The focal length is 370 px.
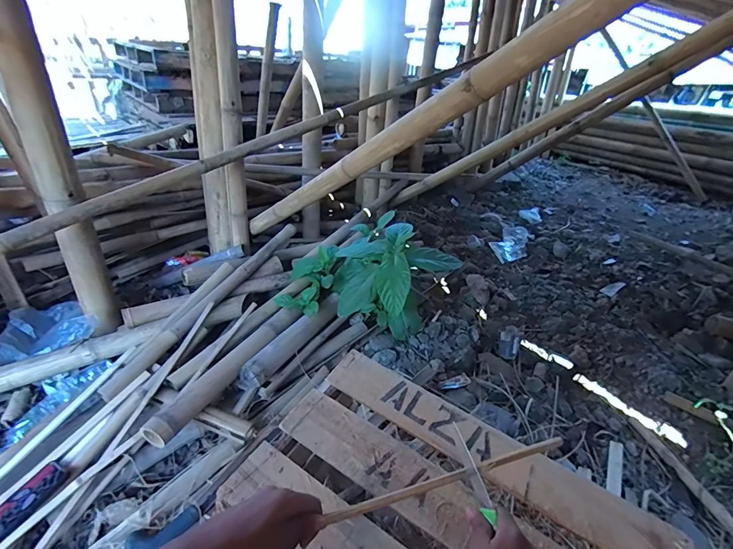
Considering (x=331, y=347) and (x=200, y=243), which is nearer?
(x=331, y=347)

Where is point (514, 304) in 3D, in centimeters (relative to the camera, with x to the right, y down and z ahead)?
(64.7, 13.3, 161.3)

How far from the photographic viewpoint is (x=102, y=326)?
1203 millimetres

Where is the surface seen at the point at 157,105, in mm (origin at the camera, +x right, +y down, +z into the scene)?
(-1305, -1053, 2292)

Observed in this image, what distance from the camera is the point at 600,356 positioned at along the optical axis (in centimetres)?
139.0

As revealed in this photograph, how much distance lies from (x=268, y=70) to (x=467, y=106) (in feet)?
6.655

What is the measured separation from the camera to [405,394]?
2.234ft

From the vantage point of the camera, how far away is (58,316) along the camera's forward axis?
1.243 m

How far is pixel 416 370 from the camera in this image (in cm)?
130.3

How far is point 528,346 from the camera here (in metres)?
1.410

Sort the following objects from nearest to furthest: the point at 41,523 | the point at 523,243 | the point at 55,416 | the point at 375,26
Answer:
the point at 41,523
the point at 55,416
the point at 375,26
the point at 523,243

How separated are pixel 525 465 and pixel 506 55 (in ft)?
2.218

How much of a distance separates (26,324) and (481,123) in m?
2.708

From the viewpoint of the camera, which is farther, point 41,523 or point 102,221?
point 102,221

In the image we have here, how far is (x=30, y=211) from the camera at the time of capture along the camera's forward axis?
3.863 ft

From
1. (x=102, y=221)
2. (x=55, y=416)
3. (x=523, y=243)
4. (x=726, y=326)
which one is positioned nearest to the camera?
(x=55, y=416)

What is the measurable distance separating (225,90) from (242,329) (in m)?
0.792

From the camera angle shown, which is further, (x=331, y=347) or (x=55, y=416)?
(x=331, y=347)

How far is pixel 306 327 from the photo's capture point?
120.1cm

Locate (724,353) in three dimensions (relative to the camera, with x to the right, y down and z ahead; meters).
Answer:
(1.365, 0.303, 1.411)

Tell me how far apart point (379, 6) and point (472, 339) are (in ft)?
5.016

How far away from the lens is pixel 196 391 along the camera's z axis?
919 mm

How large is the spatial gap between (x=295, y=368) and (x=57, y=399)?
66.3 centimetres
